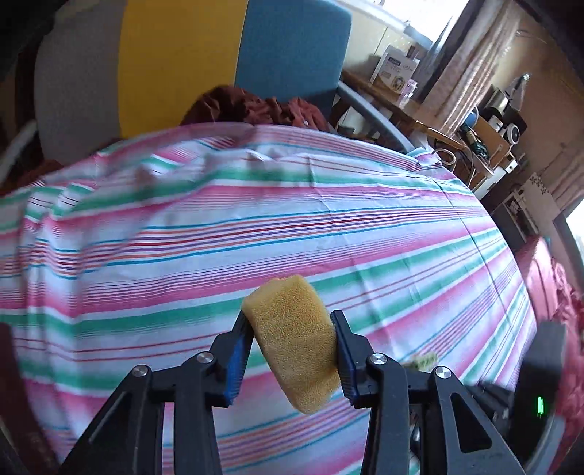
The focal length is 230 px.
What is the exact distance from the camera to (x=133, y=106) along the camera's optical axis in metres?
0.447

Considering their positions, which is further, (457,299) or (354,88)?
(354,88)

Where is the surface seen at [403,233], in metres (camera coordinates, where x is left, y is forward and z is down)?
(-0.154, 0.280, -0.031)

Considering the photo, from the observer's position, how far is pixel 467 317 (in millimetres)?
241

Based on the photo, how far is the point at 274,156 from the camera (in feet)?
0.815

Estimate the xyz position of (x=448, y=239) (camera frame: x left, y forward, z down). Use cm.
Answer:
(-26.8, 31.3, -2.7)

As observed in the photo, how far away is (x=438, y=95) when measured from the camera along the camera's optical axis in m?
0.877

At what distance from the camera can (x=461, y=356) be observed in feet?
0.675

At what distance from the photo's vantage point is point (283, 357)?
0.305ft

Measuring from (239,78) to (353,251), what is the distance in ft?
2.140

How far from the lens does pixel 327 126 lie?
584 millimetres

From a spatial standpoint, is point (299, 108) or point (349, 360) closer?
point (349, 360)

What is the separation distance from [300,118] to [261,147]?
6.85 inches

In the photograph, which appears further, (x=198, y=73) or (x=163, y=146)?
(x=198, y=73)

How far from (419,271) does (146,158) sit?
1.179ft

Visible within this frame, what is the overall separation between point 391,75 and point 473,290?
97.2cm

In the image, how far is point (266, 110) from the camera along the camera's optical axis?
384 millimetres
